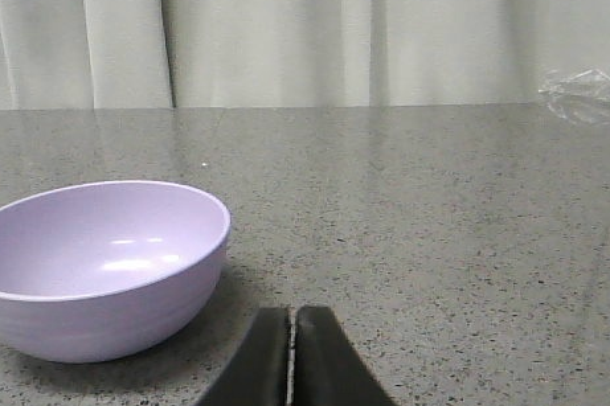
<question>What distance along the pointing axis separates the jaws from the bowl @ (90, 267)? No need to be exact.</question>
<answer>approximately 23cm</answer>
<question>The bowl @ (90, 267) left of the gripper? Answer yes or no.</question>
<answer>yes</answer>
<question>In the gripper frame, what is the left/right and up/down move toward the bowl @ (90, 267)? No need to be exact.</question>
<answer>left 11cm, then down 10cm</answer>
